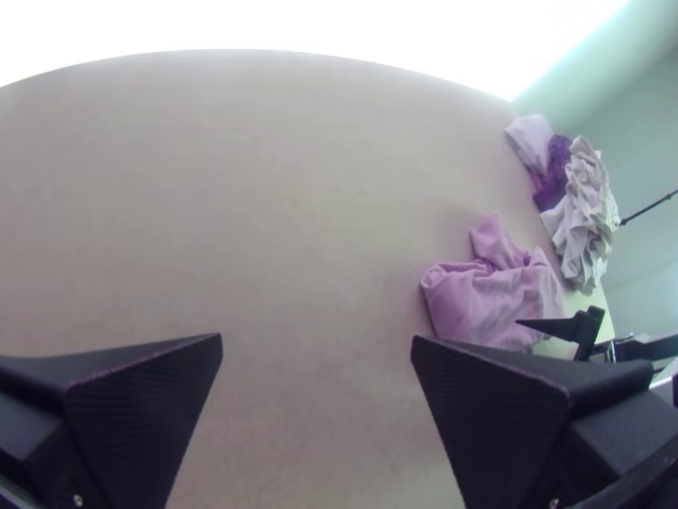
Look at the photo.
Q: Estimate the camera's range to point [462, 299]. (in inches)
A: 12.5 in
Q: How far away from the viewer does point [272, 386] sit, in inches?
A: 9.4 in
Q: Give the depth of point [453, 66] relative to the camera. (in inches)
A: 29.8 in
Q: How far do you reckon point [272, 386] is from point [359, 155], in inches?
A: 10.9 in
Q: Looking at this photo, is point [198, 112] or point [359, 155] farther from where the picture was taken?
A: Point [359, 155]
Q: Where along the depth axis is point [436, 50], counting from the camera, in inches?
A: 26.7 in
